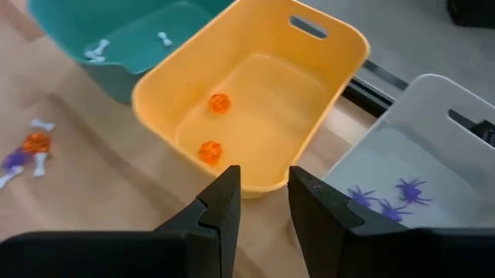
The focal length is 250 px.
(1) Along the approach vector, what's the offset from the TCP to the orange bin located at (x=255, y=93)?
(1) 19 inches
(2) 12 inches
(3) 5 inches
(4) 8 inches
Solution: (4) 8 inches
(2) Relative to the hand, does the grey bin located at (x=418, y=155) fall on the left or right?
(1) left
(2) right
Solution: (2) right
(3) What's the along-axis gap between the gripper tips and the grey bin located at (x=418, y=155)?
(1) 3 inches
(2) 6 inches
Solution: (2) 6 inches
